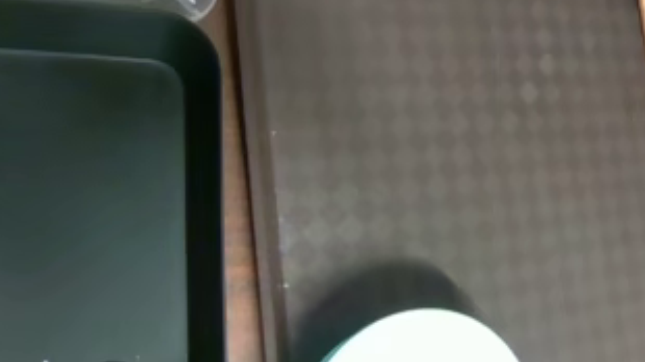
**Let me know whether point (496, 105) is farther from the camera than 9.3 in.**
Yes.

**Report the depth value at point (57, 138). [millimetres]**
314 mm.

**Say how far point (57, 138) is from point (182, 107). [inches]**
2.1 in.

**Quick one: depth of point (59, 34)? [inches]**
12.2 in.

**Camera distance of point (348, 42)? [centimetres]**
36.3 cm.

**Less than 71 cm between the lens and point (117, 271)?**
Yes.

